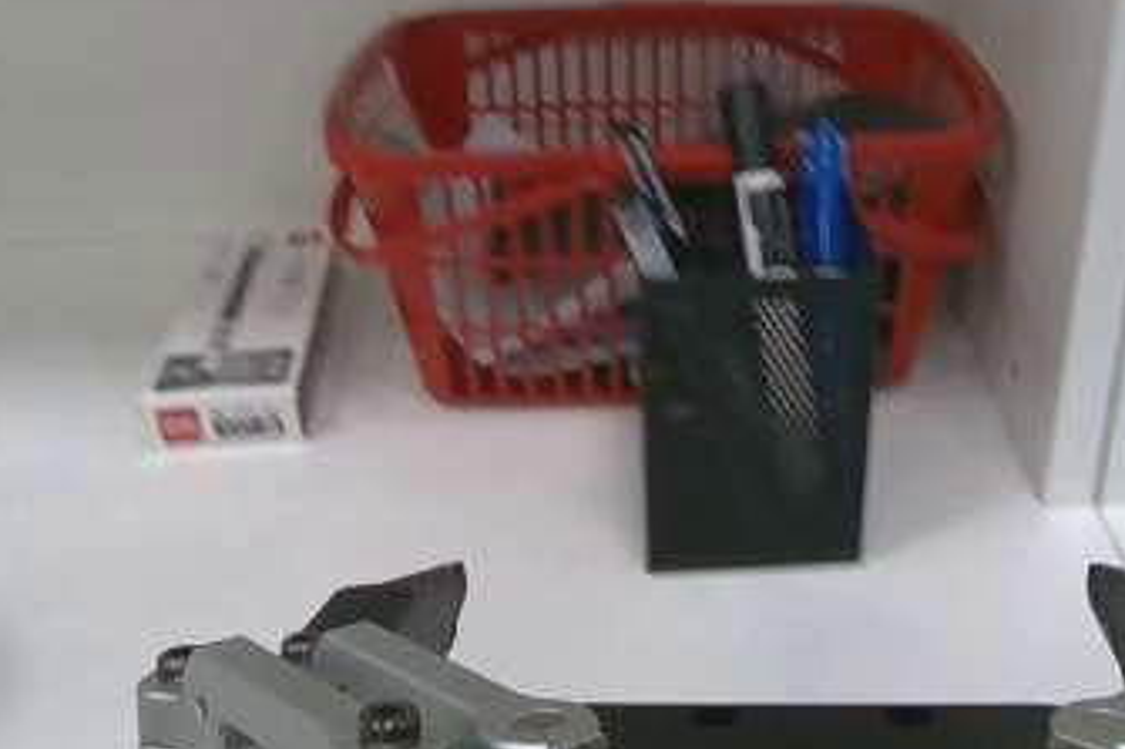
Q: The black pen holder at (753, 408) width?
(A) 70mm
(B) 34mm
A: (A) 70mm
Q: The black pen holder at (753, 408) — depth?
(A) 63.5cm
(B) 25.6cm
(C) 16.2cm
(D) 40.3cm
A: (D) 40.3cm
